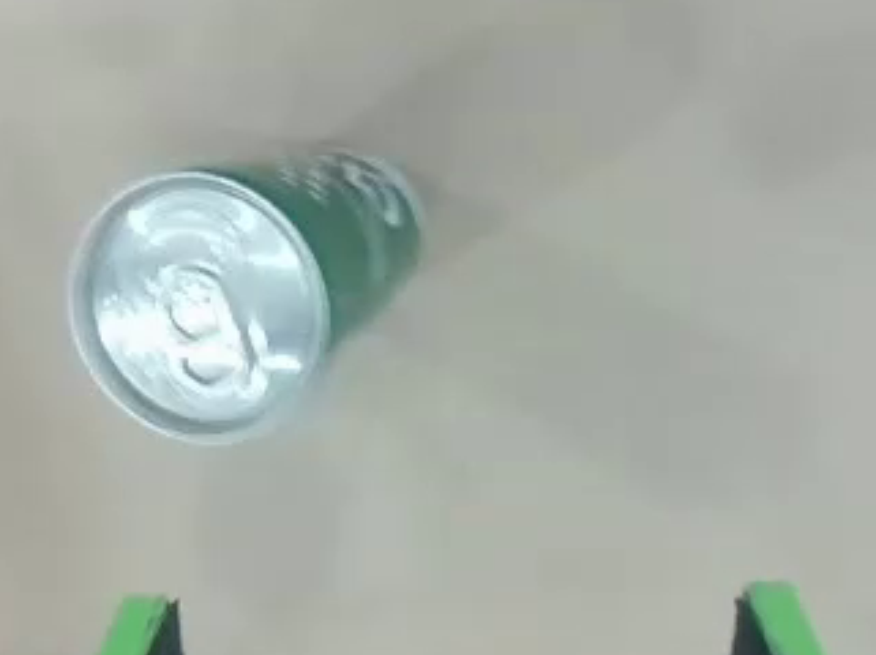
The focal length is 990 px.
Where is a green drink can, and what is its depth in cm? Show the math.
Position in the image: (222, 277)
Opposite edges: (140, 183), (332, 353)
Size in the image = sqrt((332 - 140)**2 + (353 - 183)**2) = 256 px
True size ~ 4.9 cm
Distance = focal length * true size / size in the image = 990 * 4.9 / 256 = 18.9 cm
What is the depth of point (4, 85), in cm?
31.6
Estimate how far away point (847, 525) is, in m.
0.306
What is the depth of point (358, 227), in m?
0.222
